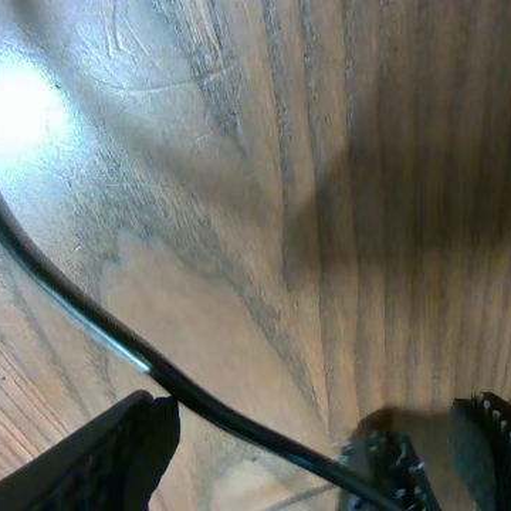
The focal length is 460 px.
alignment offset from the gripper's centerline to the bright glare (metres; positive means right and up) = [-0.06, 0.06]
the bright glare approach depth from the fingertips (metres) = 0.03
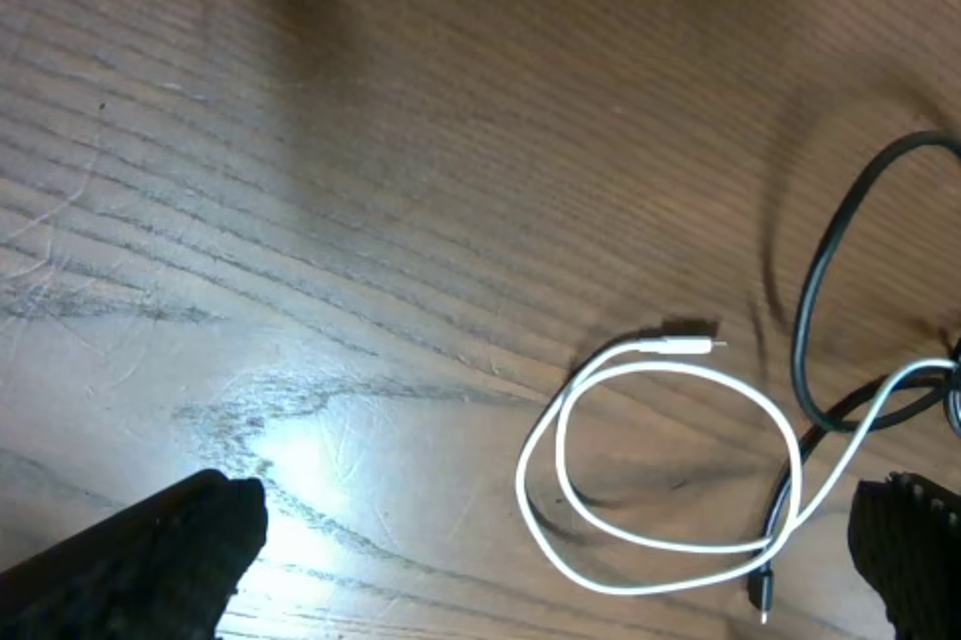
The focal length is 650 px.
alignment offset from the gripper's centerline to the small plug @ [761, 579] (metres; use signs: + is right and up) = [0.09, -0.17]
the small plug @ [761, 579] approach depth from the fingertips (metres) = 0.13
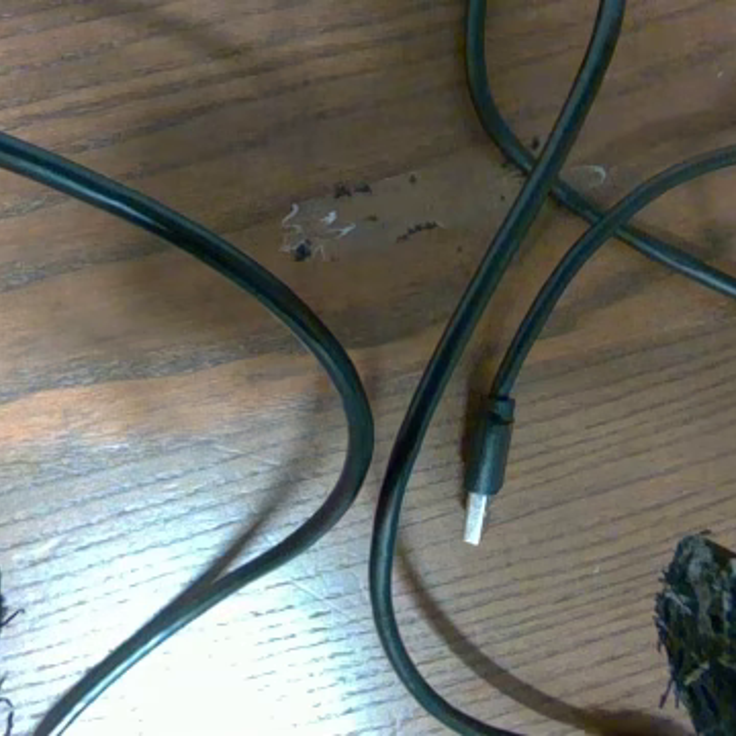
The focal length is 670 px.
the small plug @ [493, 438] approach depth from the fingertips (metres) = 0.07
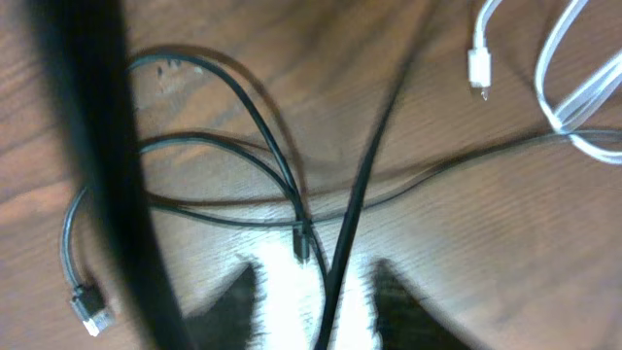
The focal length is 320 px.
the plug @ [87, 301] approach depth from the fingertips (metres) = 0.09
